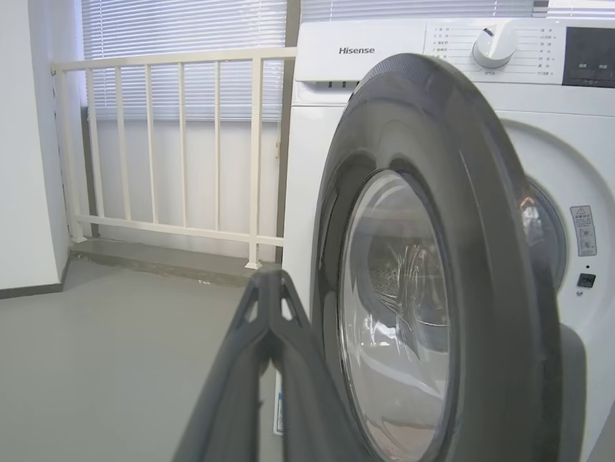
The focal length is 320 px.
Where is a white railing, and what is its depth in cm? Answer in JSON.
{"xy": [255, 55], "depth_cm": 119.1}
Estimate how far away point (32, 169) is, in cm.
121.1
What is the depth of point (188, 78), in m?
1.343
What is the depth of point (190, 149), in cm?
141.3
